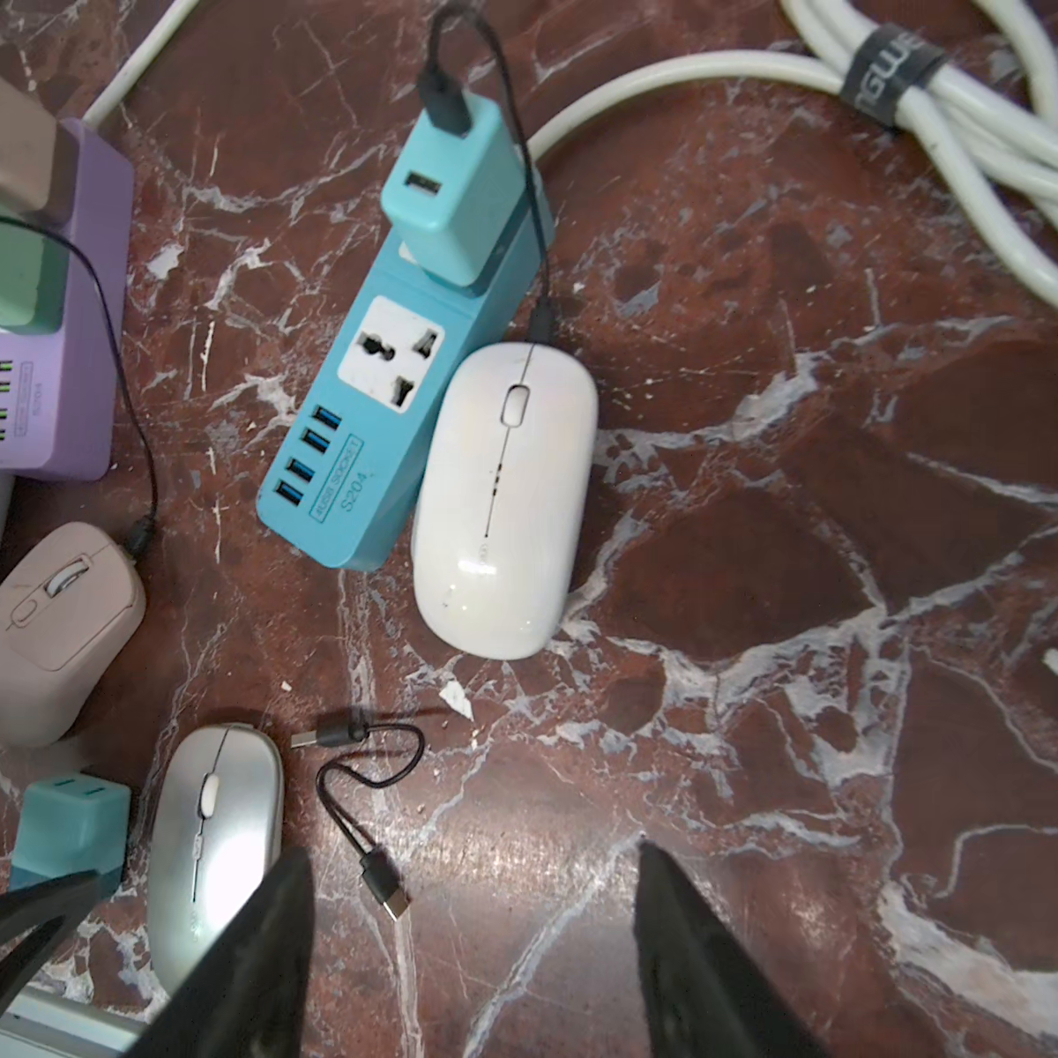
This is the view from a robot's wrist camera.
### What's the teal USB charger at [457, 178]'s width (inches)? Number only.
1.5

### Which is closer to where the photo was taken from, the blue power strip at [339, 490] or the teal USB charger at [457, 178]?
teal USB charger

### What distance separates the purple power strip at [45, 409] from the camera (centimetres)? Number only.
27.5

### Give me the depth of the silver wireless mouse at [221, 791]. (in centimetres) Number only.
24.5

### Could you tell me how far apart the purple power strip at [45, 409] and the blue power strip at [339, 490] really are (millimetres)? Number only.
157

